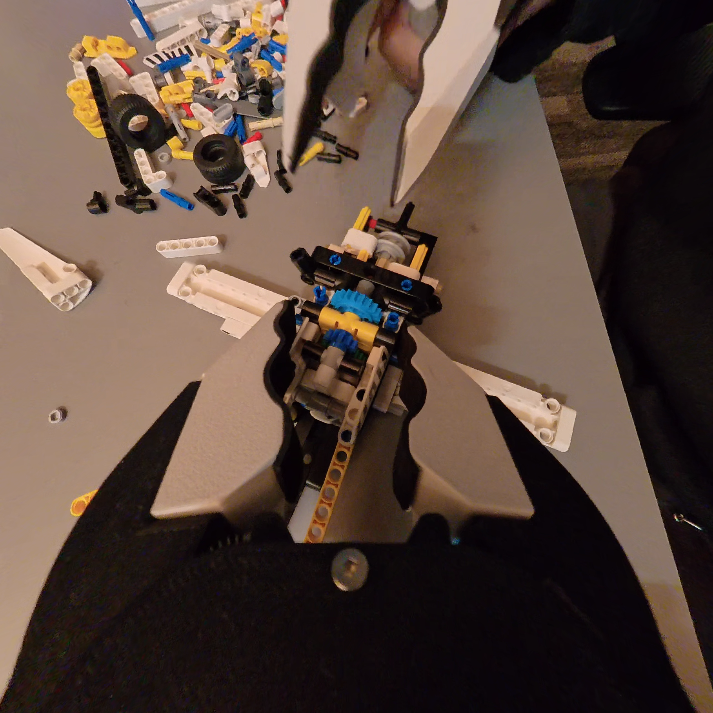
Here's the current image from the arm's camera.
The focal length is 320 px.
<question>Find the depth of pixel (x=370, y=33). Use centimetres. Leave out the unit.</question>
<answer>15.4</answer>
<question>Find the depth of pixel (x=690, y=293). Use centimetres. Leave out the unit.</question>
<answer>20.3</answer>
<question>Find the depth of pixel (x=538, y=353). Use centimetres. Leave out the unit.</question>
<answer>18.0</answer>
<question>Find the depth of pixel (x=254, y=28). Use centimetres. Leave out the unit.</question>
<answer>23.5</answer>
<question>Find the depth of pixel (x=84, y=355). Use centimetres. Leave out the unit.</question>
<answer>19.0</answer>
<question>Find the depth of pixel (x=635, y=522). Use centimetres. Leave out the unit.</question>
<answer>15.9</answer>
